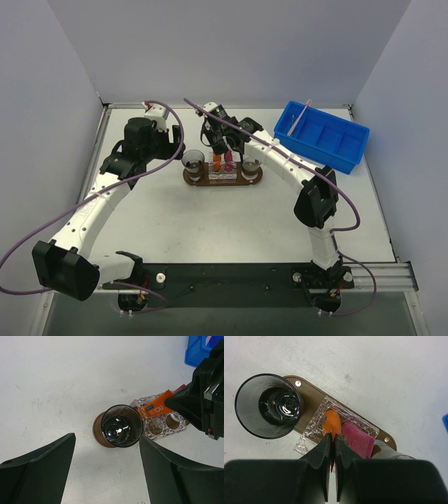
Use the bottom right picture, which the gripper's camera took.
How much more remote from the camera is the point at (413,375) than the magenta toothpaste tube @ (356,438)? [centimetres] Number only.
15.1
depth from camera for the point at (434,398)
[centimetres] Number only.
32.5
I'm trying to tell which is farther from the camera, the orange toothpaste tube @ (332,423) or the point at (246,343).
point at (246,343)
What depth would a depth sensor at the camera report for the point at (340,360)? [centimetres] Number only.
29.9
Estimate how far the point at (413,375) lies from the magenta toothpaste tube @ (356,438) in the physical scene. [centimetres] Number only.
24.9
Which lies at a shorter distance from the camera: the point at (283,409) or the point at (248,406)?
point at (248,406)
